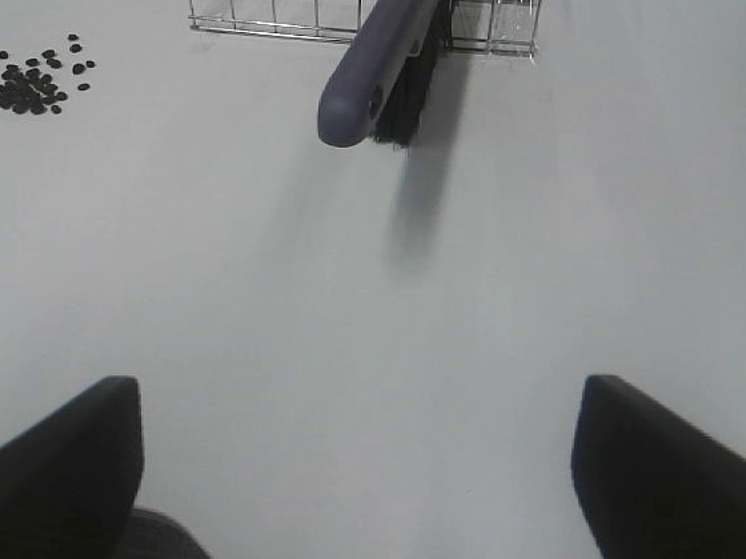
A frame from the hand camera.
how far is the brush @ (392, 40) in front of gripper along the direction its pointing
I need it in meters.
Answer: 0.275 m.
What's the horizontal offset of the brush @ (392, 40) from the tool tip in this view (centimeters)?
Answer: Right 2.4 cm.
